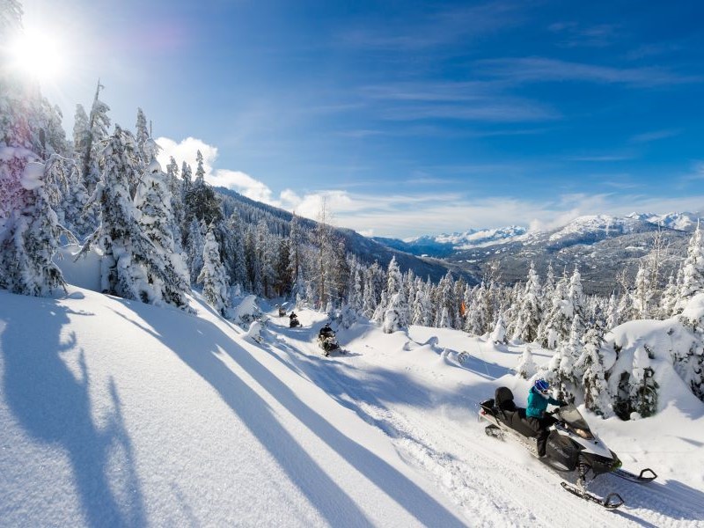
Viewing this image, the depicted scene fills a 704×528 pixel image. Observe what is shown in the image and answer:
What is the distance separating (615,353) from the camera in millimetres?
9797

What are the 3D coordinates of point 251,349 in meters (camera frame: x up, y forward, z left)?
(-2.96, 11.95, 3.48)

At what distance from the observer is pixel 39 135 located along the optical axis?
976 cm

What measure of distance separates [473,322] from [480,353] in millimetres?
41592

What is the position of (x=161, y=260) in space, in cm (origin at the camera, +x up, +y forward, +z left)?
(16, 1439, 792)

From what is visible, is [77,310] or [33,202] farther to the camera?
[33,202]

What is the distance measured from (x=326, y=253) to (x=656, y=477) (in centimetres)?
3225

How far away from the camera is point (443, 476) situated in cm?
654

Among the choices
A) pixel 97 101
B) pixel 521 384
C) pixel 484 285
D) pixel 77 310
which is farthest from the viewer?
pixel 484 285

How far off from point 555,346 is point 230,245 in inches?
1631

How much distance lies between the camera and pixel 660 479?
7098 mm

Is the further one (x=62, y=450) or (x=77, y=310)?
(x=77, y=310)

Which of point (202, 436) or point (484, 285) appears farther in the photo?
point (484, 285)

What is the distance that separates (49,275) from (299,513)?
927 centimetres

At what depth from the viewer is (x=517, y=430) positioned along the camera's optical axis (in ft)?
27.0

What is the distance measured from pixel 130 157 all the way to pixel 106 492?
571 inches

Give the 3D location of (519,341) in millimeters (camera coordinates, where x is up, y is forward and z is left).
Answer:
(-6616, 29391, -14241)

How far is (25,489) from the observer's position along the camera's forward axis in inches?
105

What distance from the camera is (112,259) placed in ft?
43.6

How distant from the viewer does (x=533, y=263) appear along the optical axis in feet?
137

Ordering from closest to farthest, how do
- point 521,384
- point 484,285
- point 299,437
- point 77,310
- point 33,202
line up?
1. point 299,437
2. point 77,310
3. point 33,202
4. point 521,384
5. point 484,285

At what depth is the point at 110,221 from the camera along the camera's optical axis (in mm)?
13227

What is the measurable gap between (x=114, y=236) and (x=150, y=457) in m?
12.6
